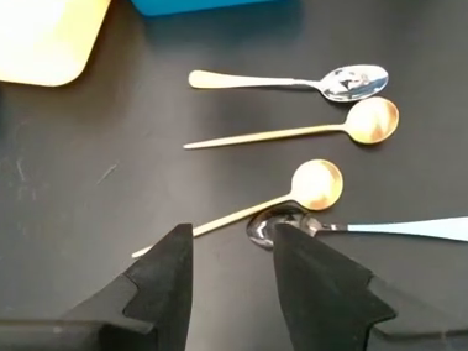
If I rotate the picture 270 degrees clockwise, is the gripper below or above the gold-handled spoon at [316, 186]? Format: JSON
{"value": "below"}

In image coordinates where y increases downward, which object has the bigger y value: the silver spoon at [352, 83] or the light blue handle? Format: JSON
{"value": "the light blue handle"}

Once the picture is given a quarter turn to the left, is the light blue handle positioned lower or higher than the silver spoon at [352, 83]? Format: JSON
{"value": "higher"}

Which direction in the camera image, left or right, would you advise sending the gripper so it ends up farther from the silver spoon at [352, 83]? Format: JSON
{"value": "left"}

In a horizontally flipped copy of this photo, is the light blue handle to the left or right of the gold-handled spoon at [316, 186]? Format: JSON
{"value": "left"}

